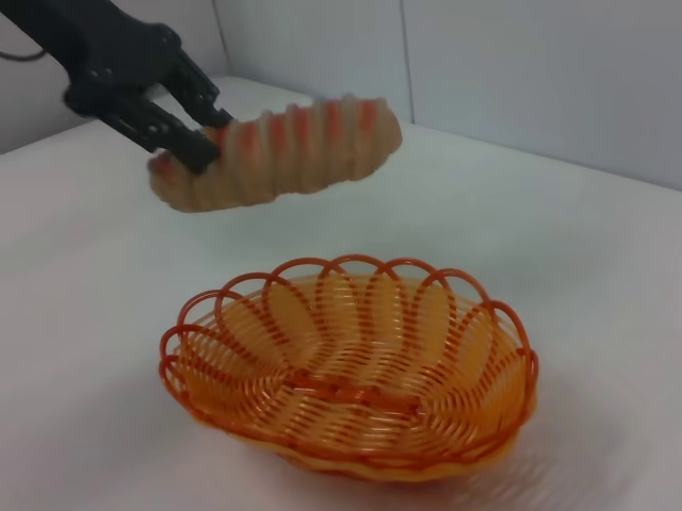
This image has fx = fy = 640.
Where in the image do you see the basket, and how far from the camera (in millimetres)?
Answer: (352, 366), 360 millimetres
